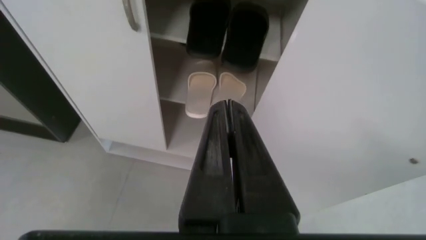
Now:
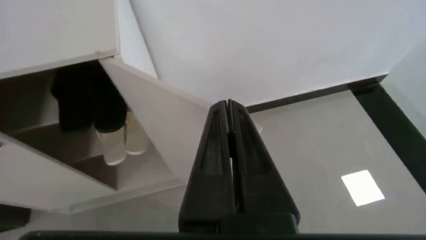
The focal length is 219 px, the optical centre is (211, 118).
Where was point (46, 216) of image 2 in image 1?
[90, 141]
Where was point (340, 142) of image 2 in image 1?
[416, 197]
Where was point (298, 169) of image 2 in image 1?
[359, 204]
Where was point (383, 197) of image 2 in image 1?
out of view
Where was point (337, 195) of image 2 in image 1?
out of view
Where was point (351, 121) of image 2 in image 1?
out of view
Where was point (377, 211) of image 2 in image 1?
out of view
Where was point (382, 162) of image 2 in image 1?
out of view
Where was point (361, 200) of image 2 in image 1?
out of view
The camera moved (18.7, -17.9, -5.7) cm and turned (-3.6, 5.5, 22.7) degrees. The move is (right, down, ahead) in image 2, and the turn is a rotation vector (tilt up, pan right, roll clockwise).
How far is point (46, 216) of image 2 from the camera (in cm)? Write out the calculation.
Same point in image 1: (90, 141)
Lens distortion: small
With the camera's turn undone = (90, 141) rotated by (3.6, -5.5, -22.7) degrees = (80, 179)
Disparity in y = 179 - 216 = -37 px
Pixels from centre = 179 - 118 = 61 px
Depth = (focal length * move down - pixels from centre * move ahead) / disparity = (219 * (-17.9) - 61 * (-5.7)) / (-37) = (-3920.1 - (-347.7)) / (-37) = -3572.4 / (-37) = 96.6 cm
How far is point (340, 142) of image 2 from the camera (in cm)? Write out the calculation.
Same point in image 1: (416, 197)
Lens distortion: small
With the camera's turn undone = (416, 197) rotated by (3.6, -5.5, -22.7) degrees = (389, 103)
Disparity in x = 389 - 340 = 49 px
Pixels from centre = 389 - 211 = 178 px
Depth = (focal length * move right - pixels from centre * move ahead) / disparity = (219 * 18.7 - 178 * (-5.7)) / 49 = (4095.3 - (-1014.6)) / 49 = 5109.9 / 49 = 104.3 cm
